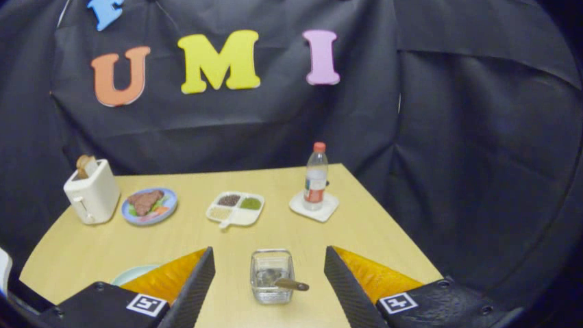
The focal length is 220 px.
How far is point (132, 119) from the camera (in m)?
0.841
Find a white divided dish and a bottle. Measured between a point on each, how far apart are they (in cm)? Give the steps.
White divided dish: at (224, 214), depth ≈ 59.8 cm
Bottle: at (318, 163), depth ≈ 57.5 cm
Difference across the image ≈ 30.9 cm
Depth difference = 59.8 - 57.5 = 2.3 cm
Distance = √(difference across the image² + depth difference²) = √(30.9² + 2.3²) = 31.0 cm
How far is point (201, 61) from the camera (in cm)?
81.8
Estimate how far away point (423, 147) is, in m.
0.843
